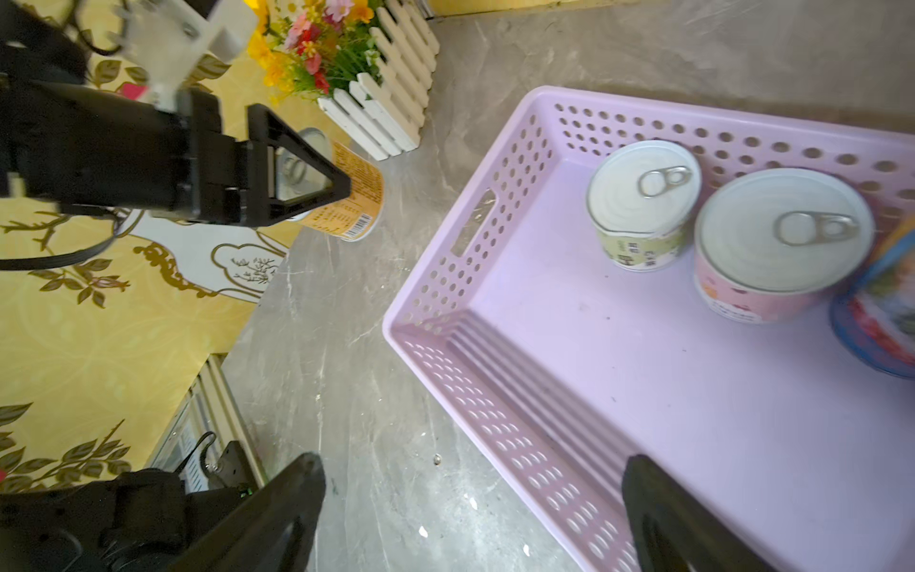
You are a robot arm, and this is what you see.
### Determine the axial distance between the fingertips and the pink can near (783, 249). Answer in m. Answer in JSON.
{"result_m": 0.114}

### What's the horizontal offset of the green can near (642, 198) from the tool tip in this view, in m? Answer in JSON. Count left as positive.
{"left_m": -0.128}

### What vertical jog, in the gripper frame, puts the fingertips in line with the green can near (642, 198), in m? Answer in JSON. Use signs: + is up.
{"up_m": 0.037}

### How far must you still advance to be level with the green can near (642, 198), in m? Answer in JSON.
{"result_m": 0.177}

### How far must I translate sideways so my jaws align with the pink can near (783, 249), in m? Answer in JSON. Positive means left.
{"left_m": -0.181}

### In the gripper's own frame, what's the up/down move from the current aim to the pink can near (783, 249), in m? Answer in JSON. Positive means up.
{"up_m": 0.023}

